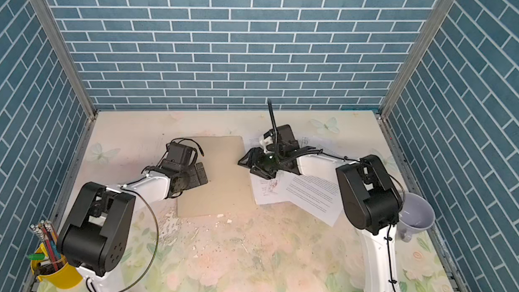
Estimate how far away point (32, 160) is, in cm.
89.4
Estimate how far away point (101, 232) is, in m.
0.49
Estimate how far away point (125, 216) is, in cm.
51.2
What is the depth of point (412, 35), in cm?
103.2
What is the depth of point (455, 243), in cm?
90.0
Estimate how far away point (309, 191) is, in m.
1.01
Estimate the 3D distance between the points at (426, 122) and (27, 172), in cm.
126.4
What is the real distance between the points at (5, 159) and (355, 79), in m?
1.15
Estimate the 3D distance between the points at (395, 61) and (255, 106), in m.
0.53
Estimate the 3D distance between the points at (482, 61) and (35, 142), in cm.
125.9
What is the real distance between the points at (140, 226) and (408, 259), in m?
0.78
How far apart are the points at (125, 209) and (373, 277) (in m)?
0.52
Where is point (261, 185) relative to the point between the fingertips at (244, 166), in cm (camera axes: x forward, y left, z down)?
-1.3, -5.5, 6.2
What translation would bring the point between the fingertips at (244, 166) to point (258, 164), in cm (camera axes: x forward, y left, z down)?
-10.0, -3.5, -1.7
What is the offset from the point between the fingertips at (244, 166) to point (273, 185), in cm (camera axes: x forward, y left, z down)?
-2.2, -9.3, 6.0
